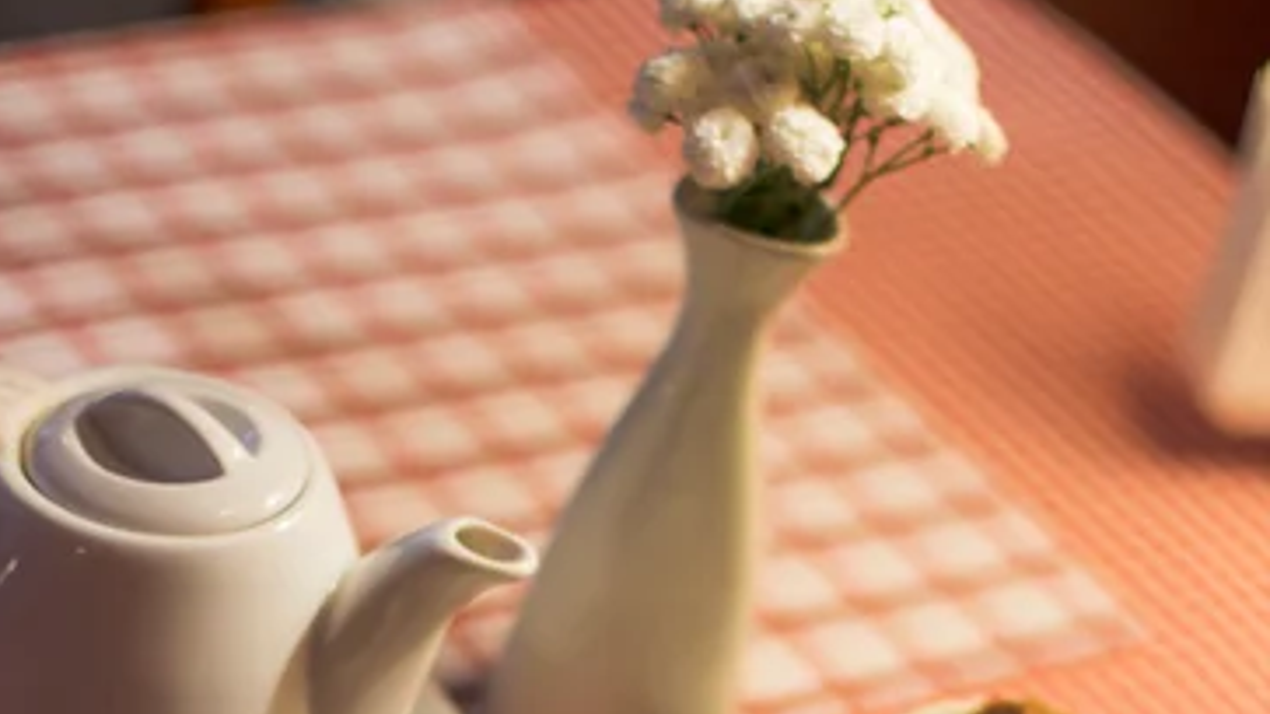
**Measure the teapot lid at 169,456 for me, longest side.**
0.06 m

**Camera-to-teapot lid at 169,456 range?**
0.87 m

